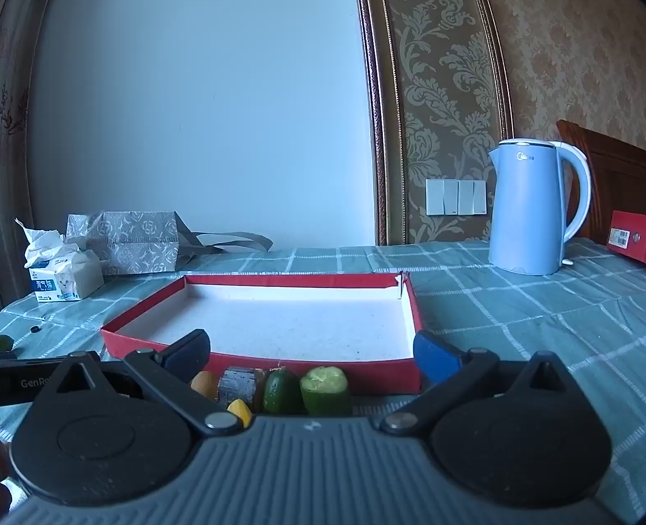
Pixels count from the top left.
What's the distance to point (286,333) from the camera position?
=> 12.6 inches.
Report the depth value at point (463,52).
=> 24.2 inches.
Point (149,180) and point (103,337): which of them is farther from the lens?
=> Point (149,180).
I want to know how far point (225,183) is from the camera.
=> 31.0 inches.
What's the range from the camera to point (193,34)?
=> 26.1 inches.
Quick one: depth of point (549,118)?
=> 27.4 inches.
